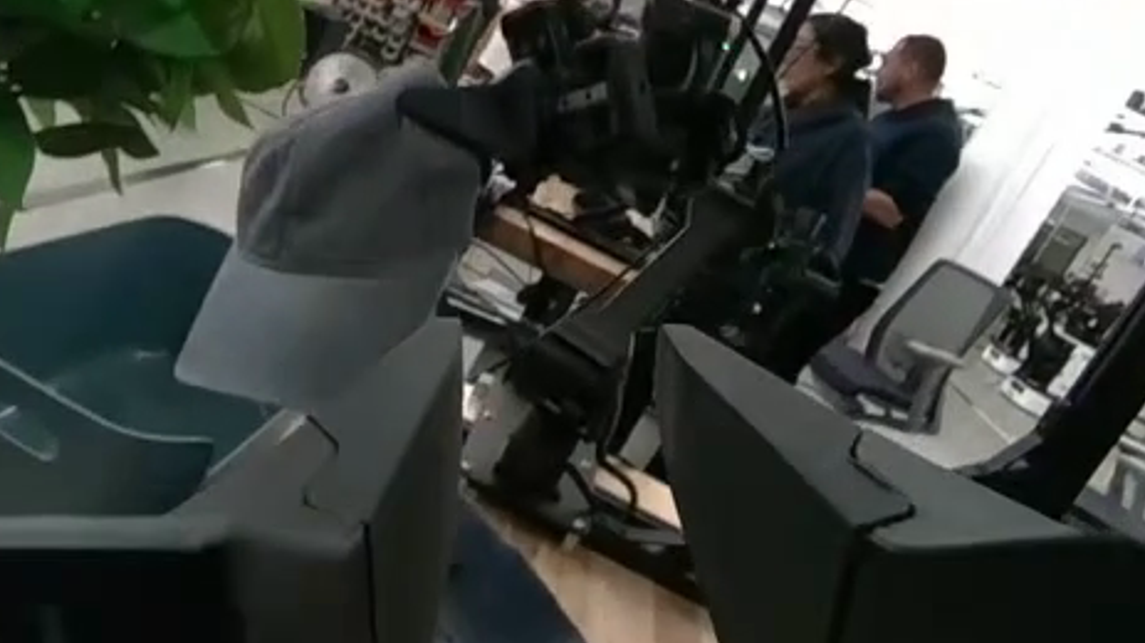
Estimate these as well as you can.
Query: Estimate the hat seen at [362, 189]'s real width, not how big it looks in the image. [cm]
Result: I'd put it at 12.2 centimetres.
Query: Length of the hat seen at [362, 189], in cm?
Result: 19.6 centimetres.
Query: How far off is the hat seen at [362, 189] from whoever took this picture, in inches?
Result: 16.7 inches, roughly.
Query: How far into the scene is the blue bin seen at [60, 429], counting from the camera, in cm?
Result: I'd estimate 39.5 centimetres.
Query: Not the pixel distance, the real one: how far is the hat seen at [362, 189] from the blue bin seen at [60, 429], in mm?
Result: My estimate is 191 millimetres.
